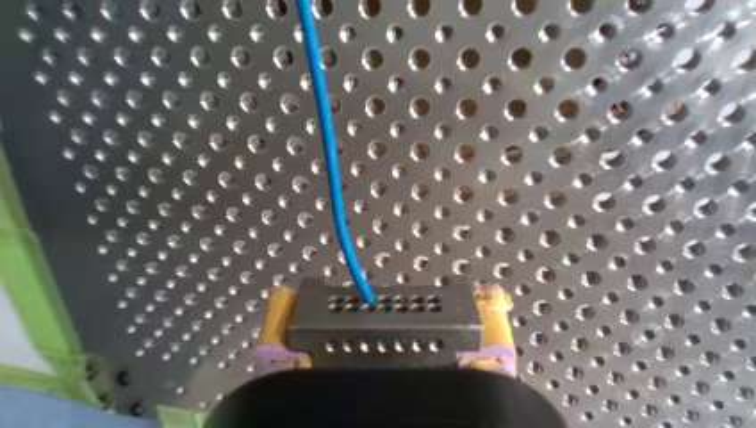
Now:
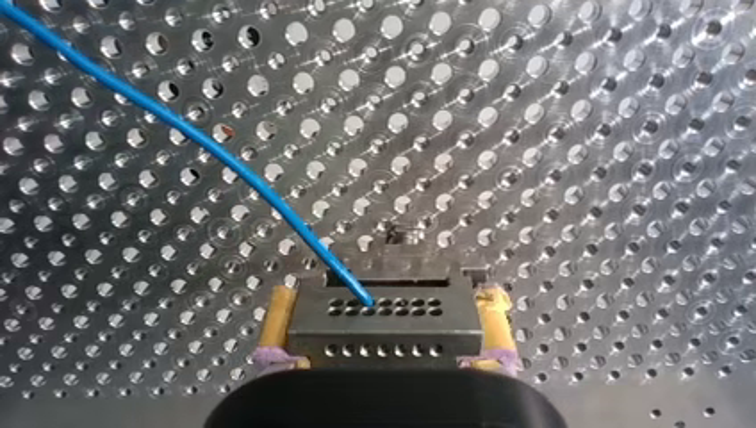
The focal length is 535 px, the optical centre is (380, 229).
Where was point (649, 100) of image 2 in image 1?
out of view
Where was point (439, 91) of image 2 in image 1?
out of view
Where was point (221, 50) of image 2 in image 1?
out of view
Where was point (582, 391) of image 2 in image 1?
out of view
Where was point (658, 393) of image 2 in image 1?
out of view
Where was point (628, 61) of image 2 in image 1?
out of view
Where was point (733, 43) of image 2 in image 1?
out of view
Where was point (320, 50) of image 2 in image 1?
out of view
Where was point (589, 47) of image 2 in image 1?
out of view
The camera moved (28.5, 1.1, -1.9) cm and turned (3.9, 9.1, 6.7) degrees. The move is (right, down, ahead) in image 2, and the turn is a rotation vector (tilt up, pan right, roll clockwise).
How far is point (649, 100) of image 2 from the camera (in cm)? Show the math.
In image 1: out of view, so can't triangulate
Depth by eye ≈ 23.4 cm
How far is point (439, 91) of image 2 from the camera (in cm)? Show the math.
In image 1: out of view, so can't triangulate
Depth by eye ≈ 23.5 cm
